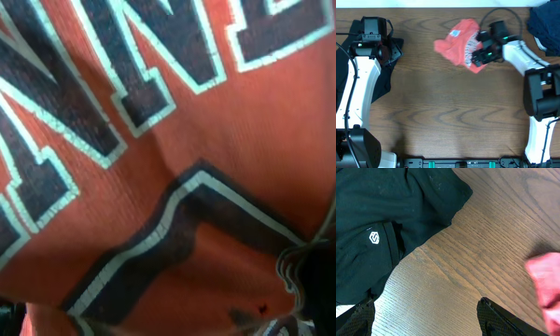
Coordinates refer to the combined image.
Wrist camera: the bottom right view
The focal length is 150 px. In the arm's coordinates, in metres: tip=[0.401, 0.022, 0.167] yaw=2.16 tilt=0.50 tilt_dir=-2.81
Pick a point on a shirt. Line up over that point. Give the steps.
Shirt: pixel (556, 284)
Going straight down, the gripper lands at: (412, 273)
Gap right in the image ≈ 0.283 m
Gap up in the image ≈ -0.021 m
Image right, in the arm's axes = (cos(yaw), sin(yaw)) = (cos(2.16), sin(2.16)) = (-0.556, 0.831)
Image up, in the arm's axes = (-sin(yaw), cos(yaw)) = (-0.831, -0.556)
Move = gap right × image right + gap up × image up = 0.283 × (-0.556, 0.831) + (-0.021) × (-0.831, -0.556) = (-0.140, 0.247) m
New position = tip + move = (0.401, 0.022) + (-0.140, 0.247) = (0.261, 0.269) m
Distance to move = √((-0.140)² + 0.247²) = 0.284 m
Lined up to begin with (within 0.02 m)? 0.284 ≥ 0.02, so no
